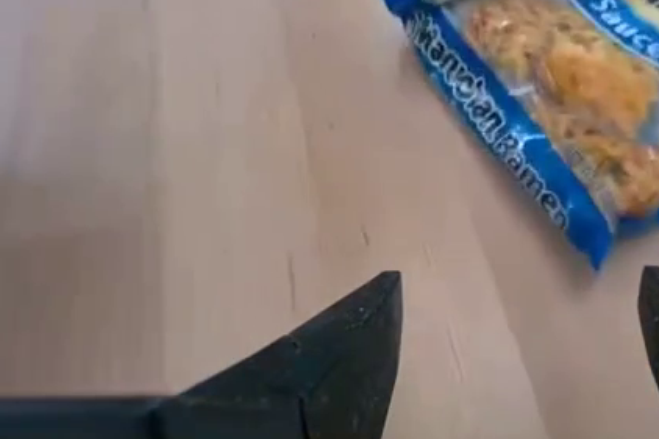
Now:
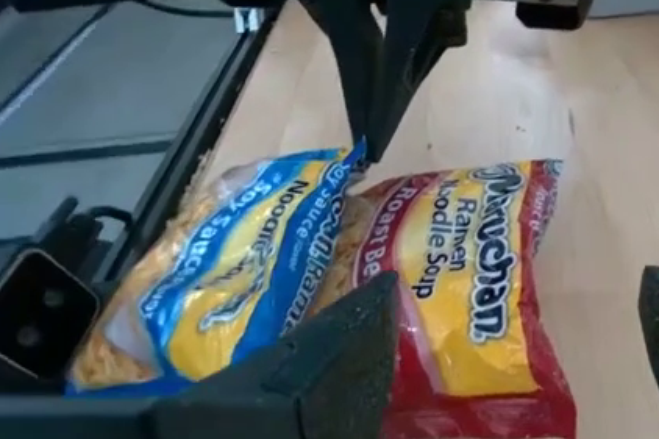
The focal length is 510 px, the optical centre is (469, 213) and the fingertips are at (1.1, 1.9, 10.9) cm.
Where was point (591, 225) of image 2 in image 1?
[131, 126]
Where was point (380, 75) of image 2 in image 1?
out of view
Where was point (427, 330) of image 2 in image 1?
out of view
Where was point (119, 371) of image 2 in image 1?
out of view
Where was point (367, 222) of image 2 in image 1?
out of view
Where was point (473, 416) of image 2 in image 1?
out of view
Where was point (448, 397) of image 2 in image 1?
out of view
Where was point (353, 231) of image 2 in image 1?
out of view
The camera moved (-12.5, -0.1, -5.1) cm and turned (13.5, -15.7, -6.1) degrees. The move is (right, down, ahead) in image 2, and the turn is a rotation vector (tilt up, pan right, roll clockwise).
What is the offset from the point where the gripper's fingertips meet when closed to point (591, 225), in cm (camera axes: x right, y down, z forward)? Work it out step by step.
In image 1: (131, 126)
Lens distortion: small
Corrected for the turn = (131, 126) rotated by (-13.5, 15.7, 6.1) degrees = (312, 227)
Parallax in x = 312 - 591 = -279 px
Pixels from centre = 312 - 469 = -157 px
Depth = (focal length × move right - pixels from centre × move ahead) / parallax = (510 × (-12.5) - (-157) × (-5.1)) / (-279) = (-6375 - 800.7) / (-279) = -7175.7 / (-279) = 25.7 cm
Right of the camera = (x - centre x) × depth / focal length = (591 - 469) × 25.7 / 510 = 6.1 cm
Down from the camera = (y - centre y) × depth / focal length = (225 - 213) × 25.7 / 510 = 0.6 cm
Offset = (right, down, depth) - fingertips = (6.1, 0.6, 25.7) - (1.1, 1.9, 10.9) = (5.0, -1.3, 14.8) cm
Is that point where the fingertips would close? no
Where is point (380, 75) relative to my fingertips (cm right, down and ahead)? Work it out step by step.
In image 1: out of view, so can't triangulate
Depth ≈ 21.2 cm
Right of the camera = (x - centre x) × depth / focal length = (380 - 469) × 21.2 / 510 = -3.7 cm
Down from the camera = (y - centre y) × depth / focal length = (75 - 213) × 21.2 / 510 = -5.7 cm
Offset = (right, down, depth) - fingertips = (-3.7, -5.7, 21.2) - (1.1, 1.9, 10.9) = (-4.8, -7.6, 10.3) cm
Is that point where the fingertips would close? no
